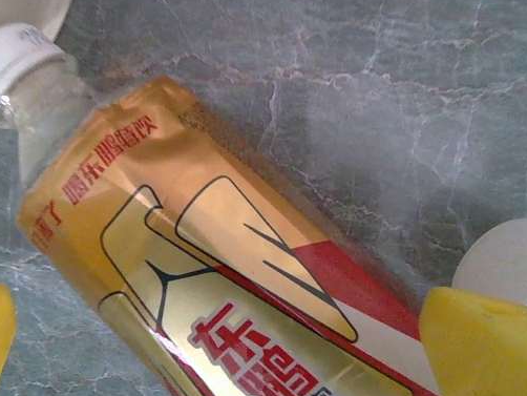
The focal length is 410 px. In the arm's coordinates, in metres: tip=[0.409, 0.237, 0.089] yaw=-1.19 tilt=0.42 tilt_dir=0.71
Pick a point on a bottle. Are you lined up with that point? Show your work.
Bottle: pixel (212, 258)
Where the gripper would land: (219, 299)
Gap right in the picture ≈ -0.003 m
Gap up in the picture ≈ 0.010 m
Picture right, in the arm's axes = (cos(yaw), sin(yaw)) = (cos(-1.19), sin(-1.19)) = (0.372, -0.928)
Picture up, in the arm's axes = (-sin(yaw), cos(yaw)) = (0.928, 0.372)
Move = gap right * picture right + gap up * picture up = -0.003 * (0.372, -0.928) + 0.010 * (0.928, 0.372) = (0.008, 0.007) m
New position = tip + move = (0.409, 0.237) + (0.008, 0.007) = (0.417, 0.244) m
Length of the move = sqrt(0.008^2 + 0.007^2) = 0.011 m
Lined up (within 0.02 m)? 0.011 < 0.02, so yes
